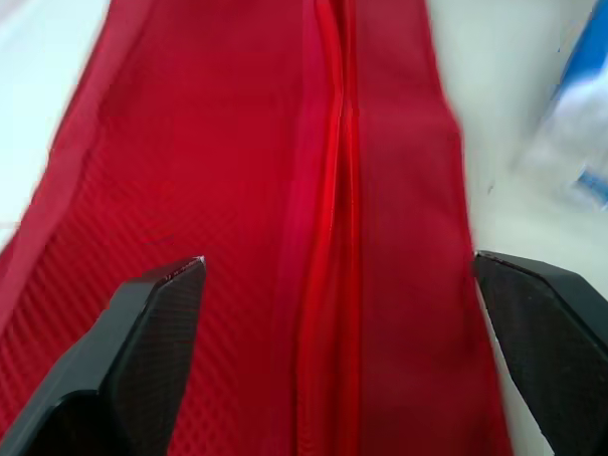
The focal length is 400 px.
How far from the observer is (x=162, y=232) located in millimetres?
142

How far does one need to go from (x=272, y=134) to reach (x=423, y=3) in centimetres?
9.8

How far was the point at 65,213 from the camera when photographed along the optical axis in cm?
15.3

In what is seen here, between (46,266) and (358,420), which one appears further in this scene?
(46,266)

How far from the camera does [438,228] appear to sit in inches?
4.79

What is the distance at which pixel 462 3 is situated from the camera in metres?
0.175

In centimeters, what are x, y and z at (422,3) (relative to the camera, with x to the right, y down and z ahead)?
(5.4, -10.3, 17.9)

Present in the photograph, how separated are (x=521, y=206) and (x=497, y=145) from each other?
0.024 m

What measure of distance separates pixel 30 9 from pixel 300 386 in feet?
1.136

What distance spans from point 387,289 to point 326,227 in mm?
27

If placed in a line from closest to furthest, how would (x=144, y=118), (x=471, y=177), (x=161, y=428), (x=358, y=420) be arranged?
(x=161, y=428), (x=358, y=420), (x=471, y=177), (x=144, y=118)

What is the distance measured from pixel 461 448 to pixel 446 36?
6.08 inches

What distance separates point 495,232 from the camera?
11.9cm

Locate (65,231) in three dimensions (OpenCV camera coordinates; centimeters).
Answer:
(-9.0, 0.1, 14.8)

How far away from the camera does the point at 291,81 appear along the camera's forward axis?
16.2 centimetres

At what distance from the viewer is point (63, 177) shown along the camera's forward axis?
16.7cm

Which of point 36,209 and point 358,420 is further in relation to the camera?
point 36,209

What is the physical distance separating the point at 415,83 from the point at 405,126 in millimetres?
23

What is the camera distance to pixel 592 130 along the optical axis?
123mm

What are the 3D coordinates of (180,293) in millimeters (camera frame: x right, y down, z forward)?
(-26, 14, 82)

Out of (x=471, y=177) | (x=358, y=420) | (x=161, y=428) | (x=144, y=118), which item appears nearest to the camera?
(x=161, y=428)

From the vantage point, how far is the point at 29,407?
0.173ft

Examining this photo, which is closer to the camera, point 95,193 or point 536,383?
point 536,383
